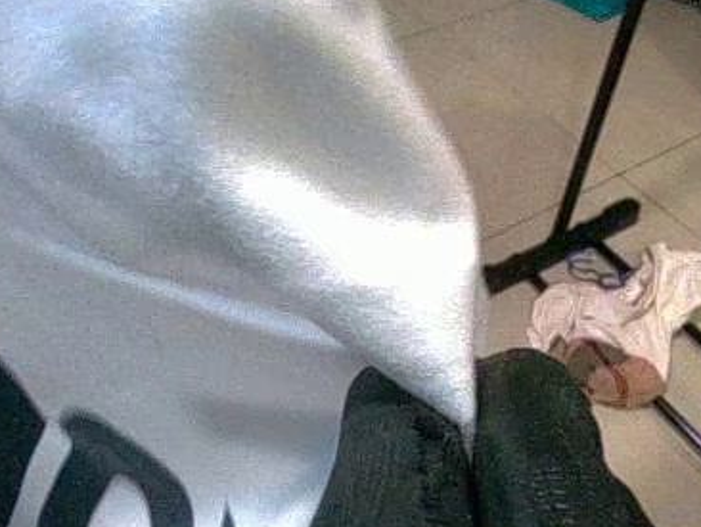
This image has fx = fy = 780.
<question>Between the spot at pixel (694, 347) and the spot at pixel (397, 382), what's the distance (millimeters)? No need to be exact.</question>
<answer>1081</answer>
<question>Depth estimate for the spot at pixel (567, 319), please. Answer in millimeters. No need to be exact.</question>
<answer>1028</answer>
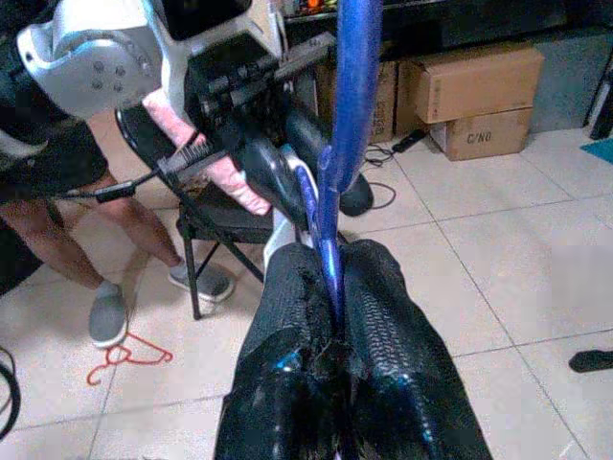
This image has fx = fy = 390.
<question>Between the spot at pixel (370, 304) and the spot at pixel (72, 379), what's the distance (millimeters)? No need to be exact.</question>
<answer>1277</answer>
<question>Depth estimate for the spot at pixel (211, 131), please. Answer in millimeters. No need to be exact.</question>
<answer>209</answer>
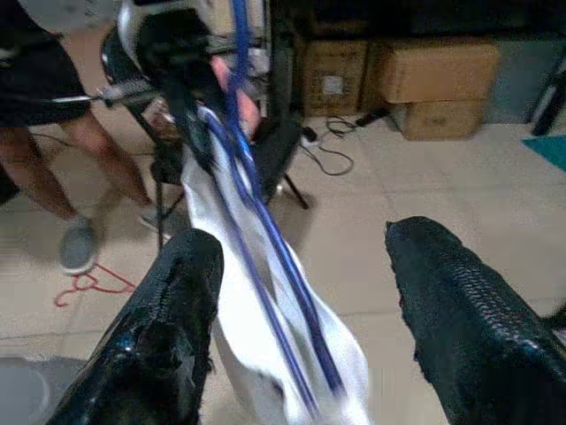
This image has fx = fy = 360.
<question>Between the spot at pixel (31, 24) and the spot at pixel (441, 230), what's the distance (millimeters)? No need to be exact.</question>
<answer>362</answer>
<question>Depth estimate for the spot at pixel (174, 243), please. Answer in millimeters. No need to be exact.</question>
<answer>86</answer>
